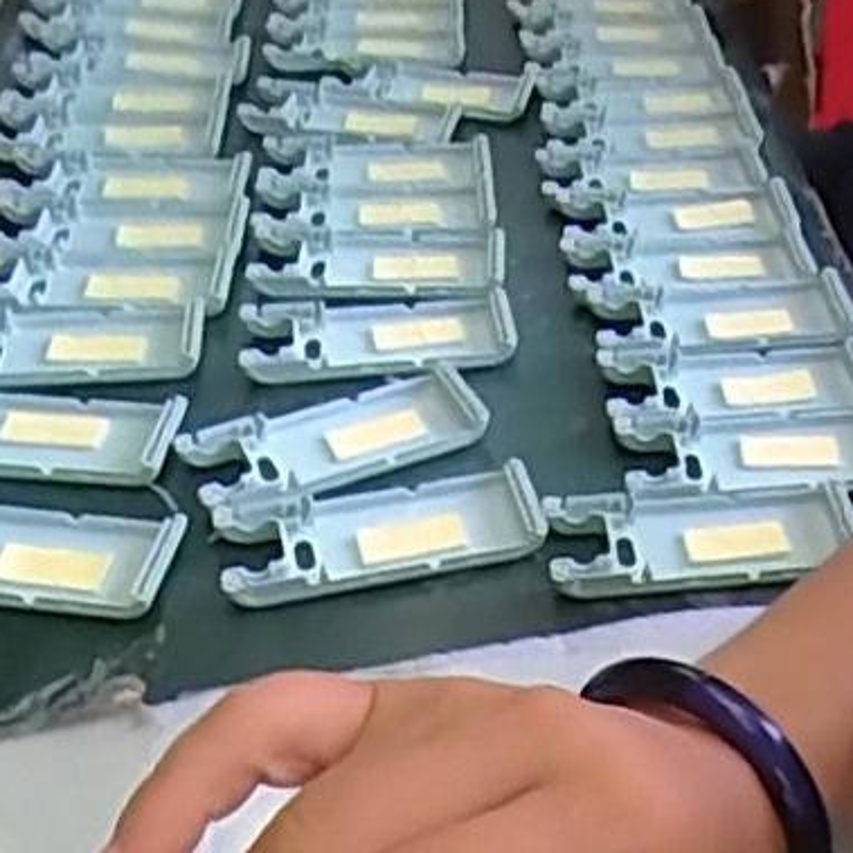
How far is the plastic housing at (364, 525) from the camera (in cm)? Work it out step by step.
Edges: (220, 577), (542, 510)
True size: about 11.1 cm
Apparent size = sqrt((542 - 220)^2 + (577 - 510)^2) = 329 px
Focal length: about 1300 px
Depth = focal length * true size / apparent size = 1300 * 11.1 / 329 = 43.9 cm
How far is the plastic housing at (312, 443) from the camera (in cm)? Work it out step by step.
Edges: (200, 489), (488, 411)
True size: about 10.7 cm
Apparent size = sqrt((488 - 200)^2 + (489 - 411)^2) = 298 px
Depth = focal length * true size / apparent size = 1300 * 10.7 / 298 = 46.7 cm
